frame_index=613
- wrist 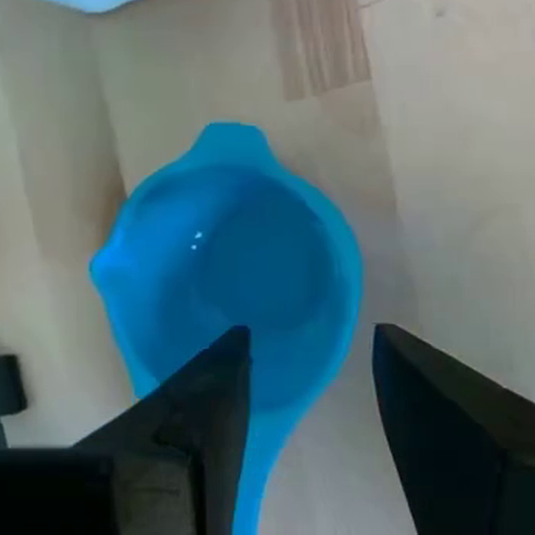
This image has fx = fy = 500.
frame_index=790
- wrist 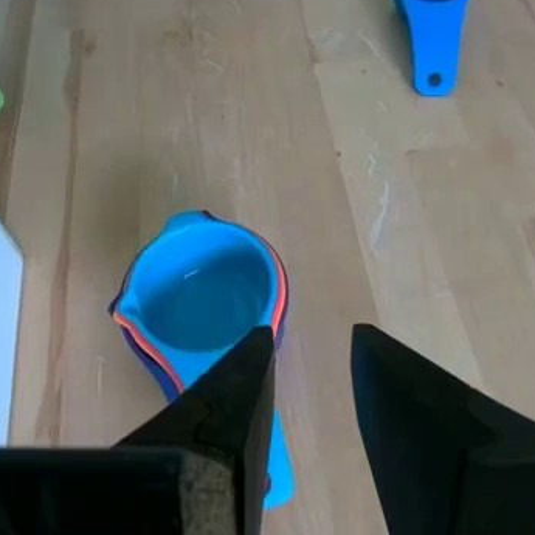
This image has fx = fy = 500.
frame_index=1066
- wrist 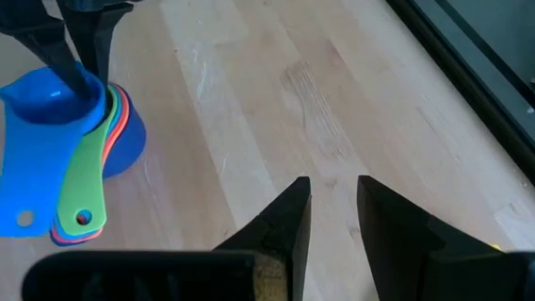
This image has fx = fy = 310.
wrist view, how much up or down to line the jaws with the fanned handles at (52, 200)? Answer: down: 0.056 m
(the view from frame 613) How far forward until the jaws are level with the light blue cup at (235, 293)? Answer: 0.066 m
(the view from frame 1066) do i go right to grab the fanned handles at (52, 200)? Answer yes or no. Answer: no
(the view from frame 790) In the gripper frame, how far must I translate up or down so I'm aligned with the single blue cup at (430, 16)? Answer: up: 0.095 m
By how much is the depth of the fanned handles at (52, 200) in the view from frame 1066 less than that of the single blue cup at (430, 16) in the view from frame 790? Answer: 0.174 m
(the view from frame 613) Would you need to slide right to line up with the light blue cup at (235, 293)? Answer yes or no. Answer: no
